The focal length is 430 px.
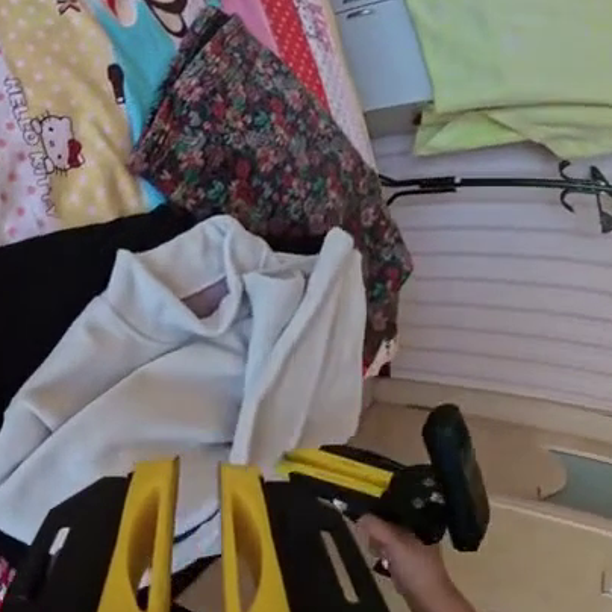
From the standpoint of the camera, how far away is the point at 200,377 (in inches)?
18.58

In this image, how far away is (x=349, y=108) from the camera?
3.132 feet

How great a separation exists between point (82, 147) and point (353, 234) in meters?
0.573

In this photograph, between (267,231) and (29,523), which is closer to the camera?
(29,523)

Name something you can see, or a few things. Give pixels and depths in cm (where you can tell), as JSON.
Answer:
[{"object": "coat rack", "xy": [591, 188]}, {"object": "green cloth", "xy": [546, 21]}, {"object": "cabinet", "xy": [379, 37]}, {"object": "floral cushion", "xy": [267, 144], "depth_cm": 67.8}]

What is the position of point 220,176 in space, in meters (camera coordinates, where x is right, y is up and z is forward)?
(-0.110, 0.185, 0.605)

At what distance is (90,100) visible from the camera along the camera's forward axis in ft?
1.519

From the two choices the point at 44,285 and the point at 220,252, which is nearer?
the point at 44,285

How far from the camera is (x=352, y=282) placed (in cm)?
64.7

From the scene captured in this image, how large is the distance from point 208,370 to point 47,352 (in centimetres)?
18.3

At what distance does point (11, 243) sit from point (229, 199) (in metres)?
0.312

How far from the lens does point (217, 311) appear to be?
50.9 cm

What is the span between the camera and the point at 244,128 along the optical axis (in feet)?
2.128

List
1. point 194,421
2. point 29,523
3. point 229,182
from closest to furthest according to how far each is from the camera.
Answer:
point 29,523, point 194,421, point 229,182

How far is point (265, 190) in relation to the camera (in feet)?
2.213

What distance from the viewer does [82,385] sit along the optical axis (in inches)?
14.40

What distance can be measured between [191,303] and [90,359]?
0.479 feet

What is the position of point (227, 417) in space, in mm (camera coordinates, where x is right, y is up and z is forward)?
(-90, -127, 483)
